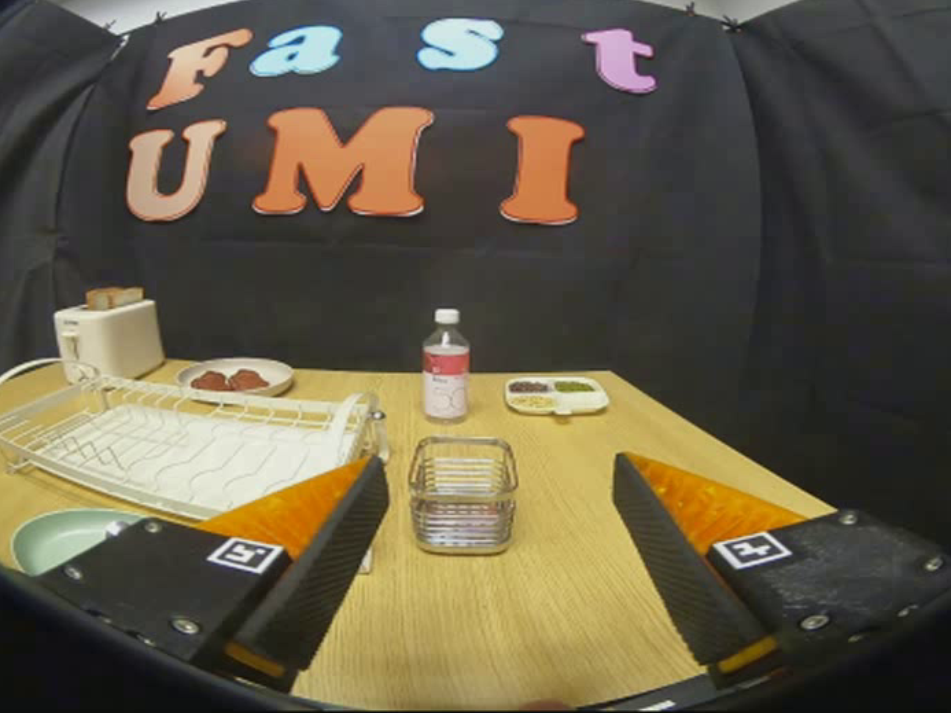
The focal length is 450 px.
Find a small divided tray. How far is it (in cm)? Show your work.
Location: (557, 394)
Opposite edges: (504, 396), (608, 396)
Span in the image = 608 - 504 = 104 px
True span ≈ 16.6 cm
Distance = focal length * true span / span in the image = 450 * 16.6 / 104 = 71.8 cm
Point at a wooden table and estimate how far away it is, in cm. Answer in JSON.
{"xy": [557, 607], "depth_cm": 23.9}
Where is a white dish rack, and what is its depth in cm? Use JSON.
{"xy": [180, 443], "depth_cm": 41.9}
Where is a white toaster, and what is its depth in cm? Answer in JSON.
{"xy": [110, 335], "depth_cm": 54.7}
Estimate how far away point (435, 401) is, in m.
0.583
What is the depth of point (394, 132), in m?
0.806
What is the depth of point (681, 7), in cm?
82.5
